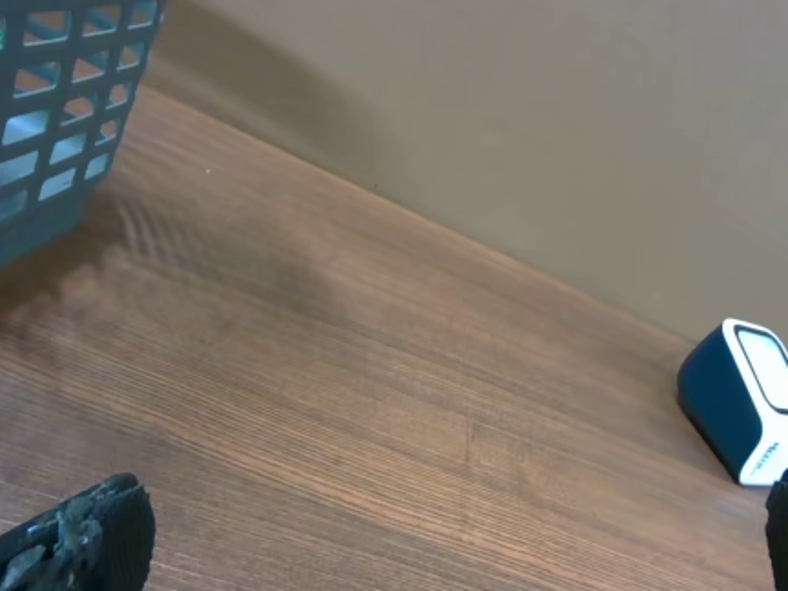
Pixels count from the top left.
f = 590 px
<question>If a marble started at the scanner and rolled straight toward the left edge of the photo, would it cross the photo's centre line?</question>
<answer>yes</answer>
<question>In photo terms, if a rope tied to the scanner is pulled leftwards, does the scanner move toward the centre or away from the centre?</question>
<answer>toward the centre</answer>
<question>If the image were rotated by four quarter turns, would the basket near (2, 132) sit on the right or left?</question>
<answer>left</answer>
